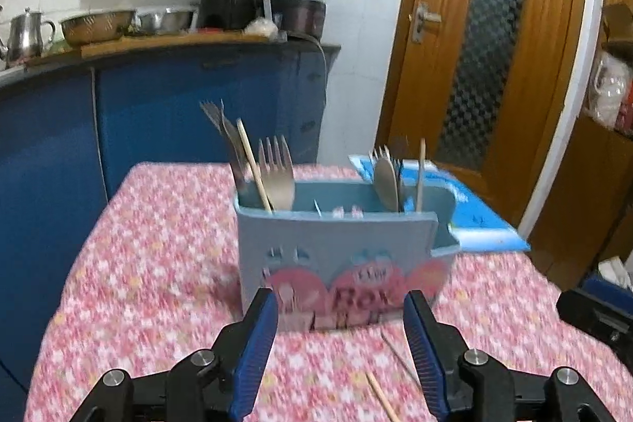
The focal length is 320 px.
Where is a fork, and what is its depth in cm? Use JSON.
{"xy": [275, 159], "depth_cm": 24.0}
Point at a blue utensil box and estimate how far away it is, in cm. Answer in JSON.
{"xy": [335, 272], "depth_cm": 22.9}
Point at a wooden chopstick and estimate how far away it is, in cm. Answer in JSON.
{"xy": [370, 377], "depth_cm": 22.2}
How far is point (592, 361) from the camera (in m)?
0.239
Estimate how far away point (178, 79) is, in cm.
58.5
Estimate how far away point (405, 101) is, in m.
1.343
